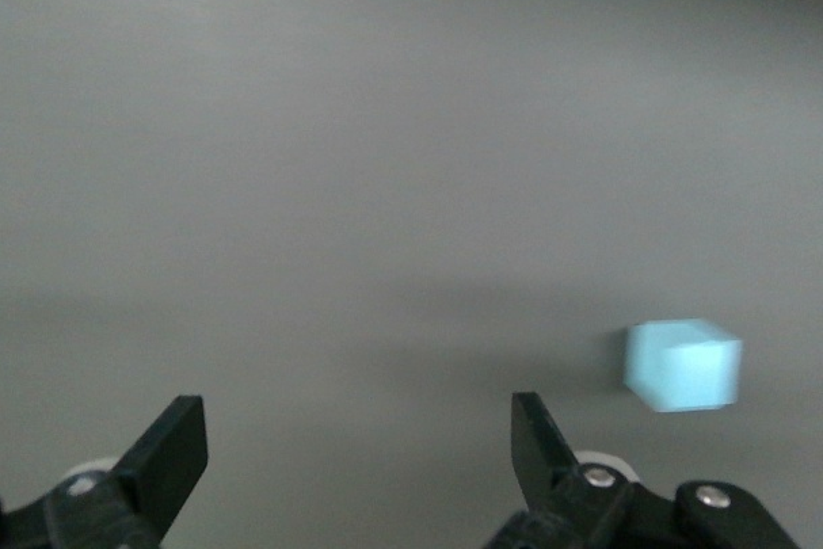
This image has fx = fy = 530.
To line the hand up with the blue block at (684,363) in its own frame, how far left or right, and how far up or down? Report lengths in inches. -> The gripper should go 10.7 in right and 3.4 in down.
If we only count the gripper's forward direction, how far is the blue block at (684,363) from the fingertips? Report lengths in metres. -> Looks like 0.302 m.
